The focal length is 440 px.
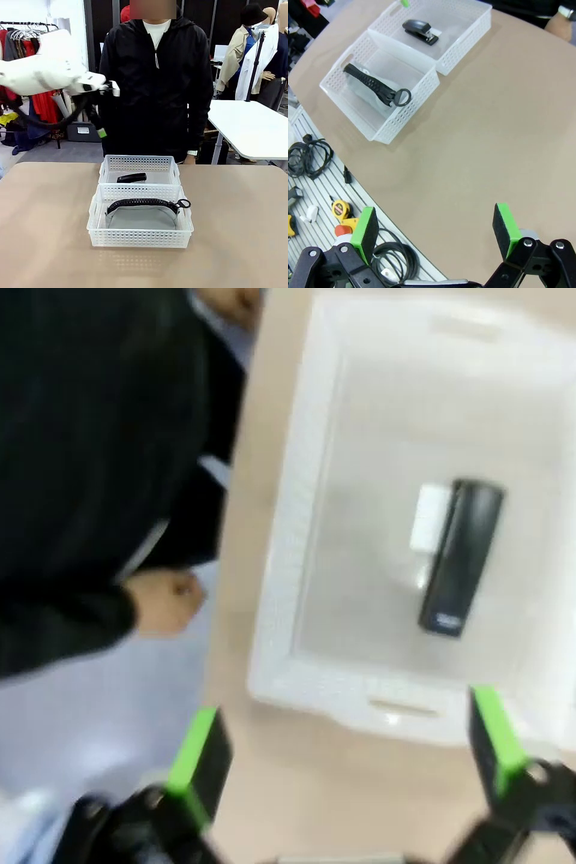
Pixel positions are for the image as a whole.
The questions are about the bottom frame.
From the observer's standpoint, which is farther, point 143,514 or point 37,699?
point 37,699

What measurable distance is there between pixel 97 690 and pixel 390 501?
1450 mm

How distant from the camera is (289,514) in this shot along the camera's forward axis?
0.288 m

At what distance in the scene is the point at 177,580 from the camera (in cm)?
48.7

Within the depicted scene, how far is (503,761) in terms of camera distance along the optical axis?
0.320 ft

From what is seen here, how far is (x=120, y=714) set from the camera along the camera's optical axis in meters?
1.435

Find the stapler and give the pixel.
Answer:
(458, 574)

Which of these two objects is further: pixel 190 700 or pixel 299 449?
pixel 190 700

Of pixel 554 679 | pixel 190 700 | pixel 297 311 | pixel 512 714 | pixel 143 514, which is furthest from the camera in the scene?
pixel 190 700

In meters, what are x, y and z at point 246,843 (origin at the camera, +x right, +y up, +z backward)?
(-0.045, -0.265, -0.376)

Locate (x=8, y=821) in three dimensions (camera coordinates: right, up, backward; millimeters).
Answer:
(-1409, -1199, -1595)

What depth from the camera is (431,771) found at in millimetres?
336

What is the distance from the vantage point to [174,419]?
383mm

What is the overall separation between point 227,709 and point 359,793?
140 millimetres

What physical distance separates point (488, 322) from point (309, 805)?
0.418 m

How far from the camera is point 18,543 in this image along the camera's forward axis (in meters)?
0.278

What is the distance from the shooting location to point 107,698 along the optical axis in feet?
4.738

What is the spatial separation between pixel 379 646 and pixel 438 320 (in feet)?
0.824
